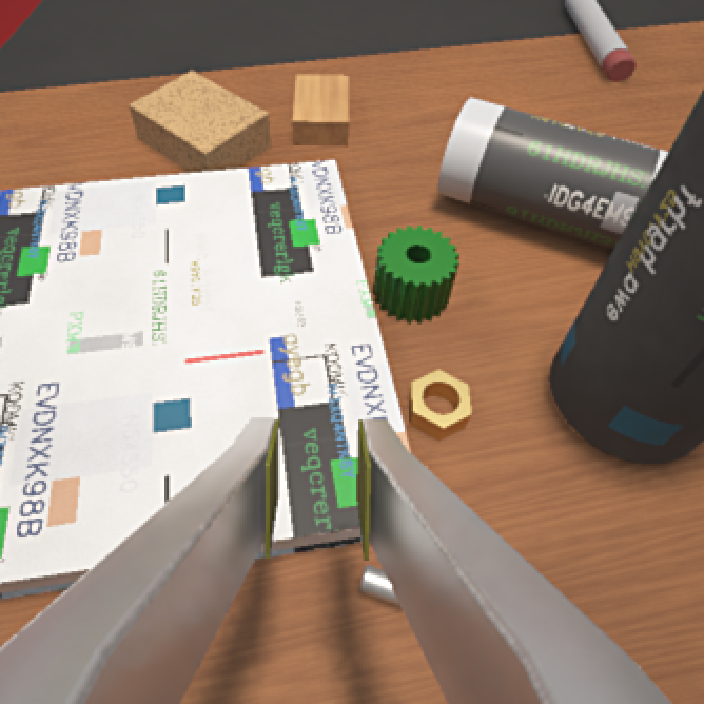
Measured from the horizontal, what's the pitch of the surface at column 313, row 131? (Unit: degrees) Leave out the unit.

87

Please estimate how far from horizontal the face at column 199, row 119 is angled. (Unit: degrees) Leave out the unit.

0

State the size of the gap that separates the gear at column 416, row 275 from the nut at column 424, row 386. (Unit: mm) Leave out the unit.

27

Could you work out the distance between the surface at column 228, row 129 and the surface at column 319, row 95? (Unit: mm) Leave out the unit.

55

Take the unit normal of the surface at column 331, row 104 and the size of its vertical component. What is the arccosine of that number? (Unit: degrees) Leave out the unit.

0

